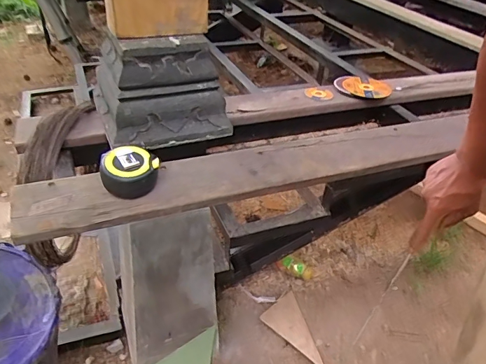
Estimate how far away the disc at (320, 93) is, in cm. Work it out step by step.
Edges: (304, 90), (333, 97)
Physical size ≈ 6.4 cm
Size in the image = √((333 − 304)² + (97 − 90)²) = 30 px
Focal length ≈ 410 px
Distance = focal length × physical size / size in the image = 410 × 6.4 / 30 = 87.5 cm
